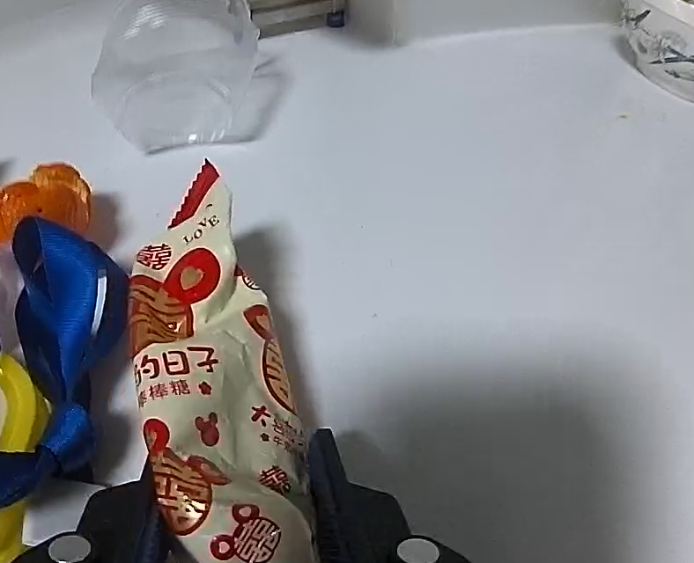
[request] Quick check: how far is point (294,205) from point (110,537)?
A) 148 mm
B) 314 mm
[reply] A
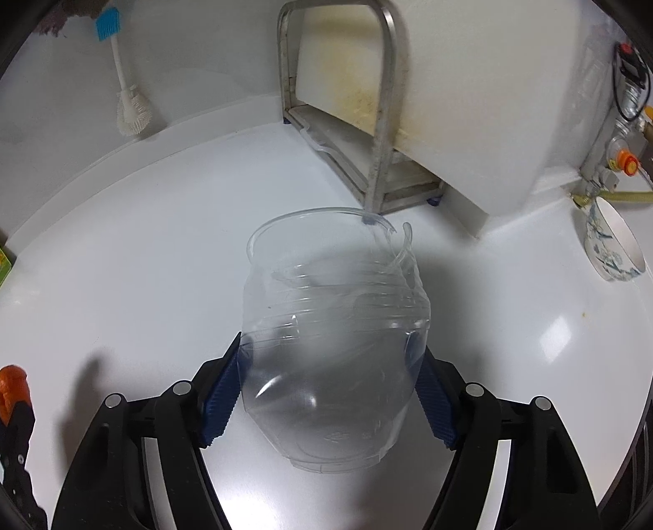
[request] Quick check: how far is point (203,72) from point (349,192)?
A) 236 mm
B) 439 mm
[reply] A
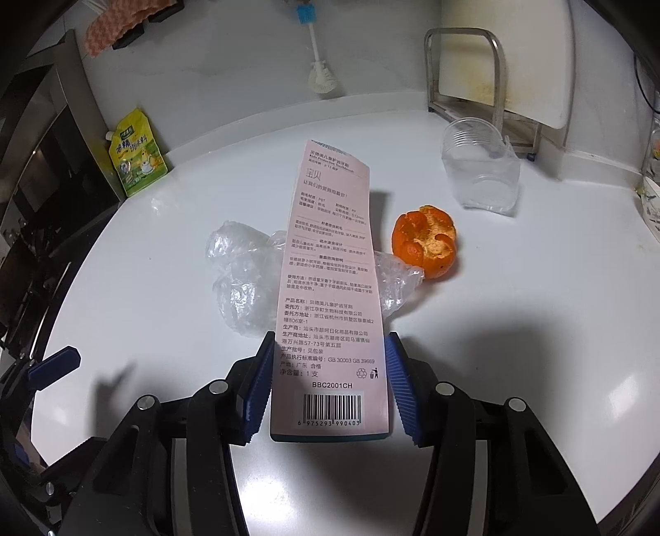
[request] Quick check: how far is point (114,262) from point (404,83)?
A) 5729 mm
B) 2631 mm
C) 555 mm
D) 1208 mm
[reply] C
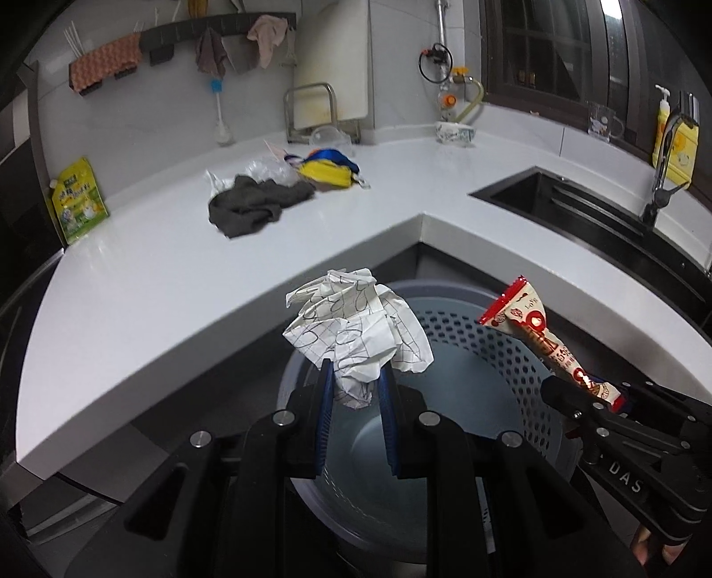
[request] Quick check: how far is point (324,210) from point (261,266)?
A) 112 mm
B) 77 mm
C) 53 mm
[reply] A
